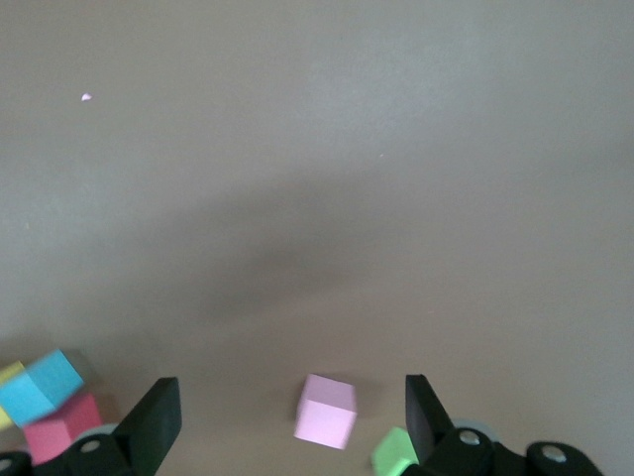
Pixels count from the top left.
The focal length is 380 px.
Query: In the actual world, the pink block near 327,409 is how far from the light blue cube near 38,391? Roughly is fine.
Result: approximately 36 cm
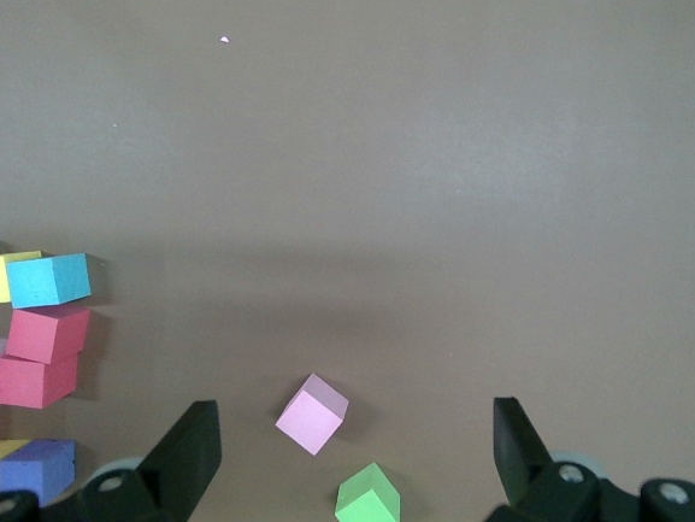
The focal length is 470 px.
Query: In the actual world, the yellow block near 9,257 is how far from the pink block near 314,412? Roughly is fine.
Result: approximately 44 cm
